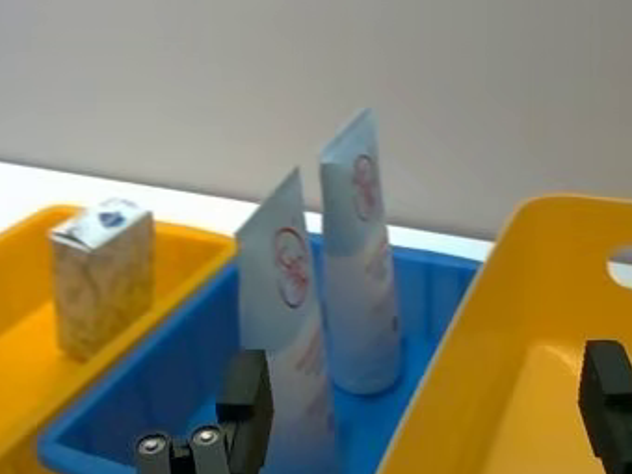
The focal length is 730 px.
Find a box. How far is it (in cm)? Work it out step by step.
Location: (103, 268)
Edges: (55, 282), (151, 276)
Apparent span = √((151 − 55)² + (282 − 276)²) = 96 px
Real span ≈ 6.2 cm
Distance = focal length × real span ÷ apparent span = 730 × 6.2 ÷ 96 = 47.1 cm
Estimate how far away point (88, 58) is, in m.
0.67
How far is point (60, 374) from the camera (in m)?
0.47
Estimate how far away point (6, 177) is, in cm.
74.0
